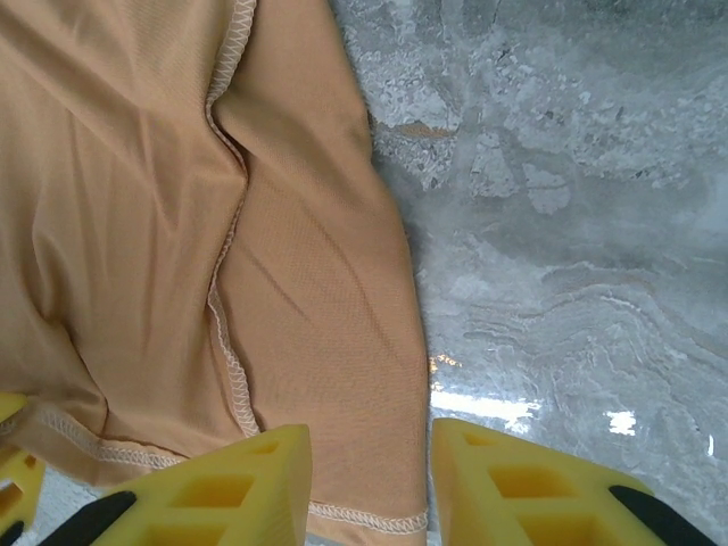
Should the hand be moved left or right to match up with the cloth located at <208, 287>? left
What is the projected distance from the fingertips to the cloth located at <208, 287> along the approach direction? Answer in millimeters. 86 mm
